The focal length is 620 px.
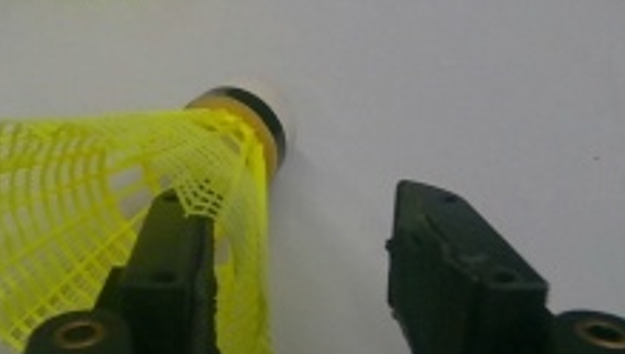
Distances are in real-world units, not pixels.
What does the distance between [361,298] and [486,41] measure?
122 millimetres

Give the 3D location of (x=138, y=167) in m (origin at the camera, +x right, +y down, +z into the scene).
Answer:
(-0.038, -0.002, 0.131)

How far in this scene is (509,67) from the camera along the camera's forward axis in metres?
0.226

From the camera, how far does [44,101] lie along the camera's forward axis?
6.20 inches

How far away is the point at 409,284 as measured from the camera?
0.095 m

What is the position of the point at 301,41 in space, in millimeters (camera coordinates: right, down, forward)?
(-4, -43, 201)

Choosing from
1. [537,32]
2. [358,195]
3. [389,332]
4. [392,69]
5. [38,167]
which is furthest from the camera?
[537,32]

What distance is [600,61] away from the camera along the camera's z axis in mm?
245

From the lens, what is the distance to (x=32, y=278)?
12.2 centimetres

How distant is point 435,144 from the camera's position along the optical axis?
0.630ft

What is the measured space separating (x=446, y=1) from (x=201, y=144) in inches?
6.33

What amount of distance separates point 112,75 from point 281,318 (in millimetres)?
82

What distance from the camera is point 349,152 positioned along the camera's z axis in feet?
0.588

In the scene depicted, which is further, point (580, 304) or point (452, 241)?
point (580, 304)

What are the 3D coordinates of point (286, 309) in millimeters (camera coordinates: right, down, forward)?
(-6, 31, 144)

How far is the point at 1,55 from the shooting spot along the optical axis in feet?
0.530

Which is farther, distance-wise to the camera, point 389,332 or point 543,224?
point 543,224

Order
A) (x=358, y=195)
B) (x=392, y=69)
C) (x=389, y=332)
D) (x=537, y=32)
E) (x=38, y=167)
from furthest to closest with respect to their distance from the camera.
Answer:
(x=537, y=32) > (x=392, y=69) > (x=358, y=195) > (x=389, y=332) > (x=38, y=167)

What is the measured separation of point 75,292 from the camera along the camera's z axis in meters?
0.127

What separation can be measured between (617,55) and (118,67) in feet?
0.621

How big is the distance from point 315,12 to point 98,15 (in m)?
0.072

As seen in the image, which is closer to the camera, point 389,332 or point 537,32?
point 389,332

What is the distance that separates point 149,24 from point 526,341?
0.487 feet
